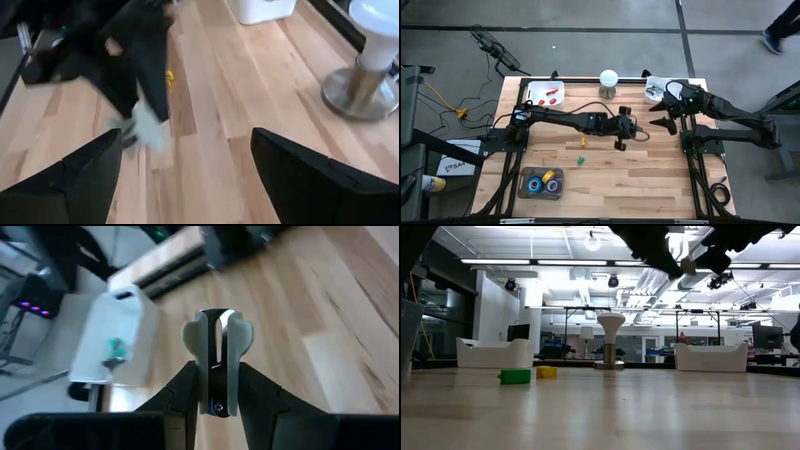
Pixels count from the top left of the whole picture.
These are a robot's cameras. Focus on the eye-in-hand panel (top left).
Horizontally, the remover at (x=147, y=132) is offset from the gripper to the left.
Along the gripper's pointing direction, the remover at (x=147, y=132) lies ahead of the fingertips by 7.4 centimetres.
